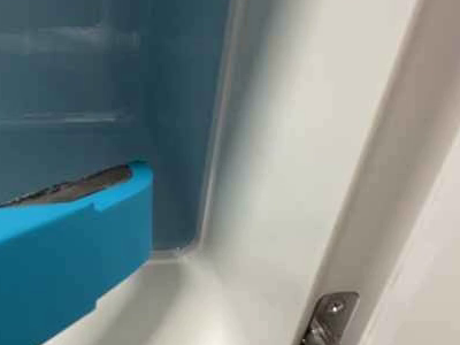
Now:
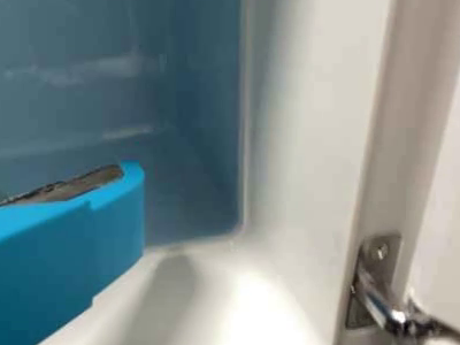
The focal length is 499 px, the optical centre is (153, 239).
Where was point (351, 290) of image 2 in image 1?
[302, 341]
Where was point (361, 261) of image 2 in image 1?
[316, 313]
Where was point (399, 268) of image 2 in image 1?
[351, 326]
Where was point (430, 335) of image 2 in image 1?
out of view
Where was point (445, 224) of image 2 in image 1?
[407, 299]
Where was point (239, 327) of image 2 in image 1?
out of view
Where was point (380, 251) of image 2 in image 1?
[336, 307]
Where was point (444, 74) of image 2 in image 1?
[433, 151]
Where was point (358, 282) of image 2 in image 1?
[309, 333]
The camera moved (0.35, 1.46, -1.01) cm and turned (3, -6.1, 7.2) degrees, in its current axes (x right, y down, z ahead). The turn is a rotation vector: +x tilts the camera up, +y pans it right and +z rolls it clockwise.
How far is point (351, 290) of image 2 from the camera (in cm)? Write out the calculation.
In image 1: (302, 341)
Lens distortion: small
With the camera's turn undone = (302, 341) rotated by (-3, 6.1, -7.2) degrees = (378, 349)
Parallax in y = 349 − 290 = 59 px
Pixels from centre = 349 − 239 = 110 px
Depth = (focal length × move down − pixels from centre × move ahead) / parallax = (499 × 1.46 − 110 × (-1.01)) / 59 = (728.54 − (-111.1)) / 59 = 839.64 / 59 = 14.2 cm
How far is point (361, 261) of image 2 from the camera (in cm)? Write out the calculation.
In image 1: (316, 313)
Lens distortion: small
With the camera's turn undone = (316, 313) rotated by (-3, 6.1, -7.2) degrees = (389, 318)
Parallax in y = 318 − 261 = 57 px
Pixels from centre = 318 − 239 = 79 px
Depth = (focal length × move down − pixels from centre × move ahead) / parallax = (499 × 1.46 − 79 × (-1.01)) / 57 = (728.54 − (-79.79)) / 57 = 808.33 / 57 = 14.2 cm
